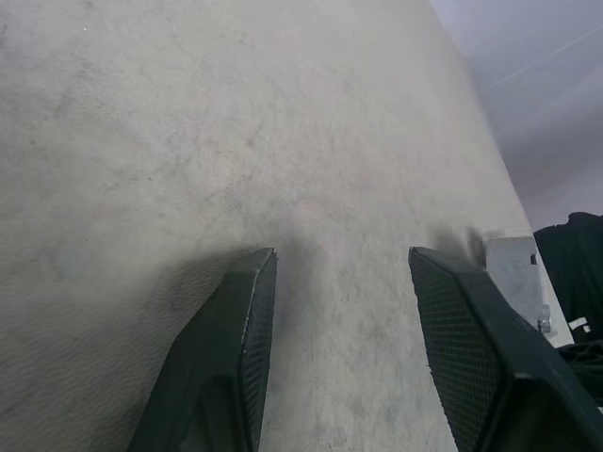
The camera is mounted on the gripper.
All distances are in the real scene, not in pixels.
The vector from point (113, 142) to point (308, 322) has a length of 7.3cm.
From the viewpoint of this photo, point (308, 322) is 11.5cm away.
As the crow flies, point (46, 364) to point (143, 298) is 2.1cm.
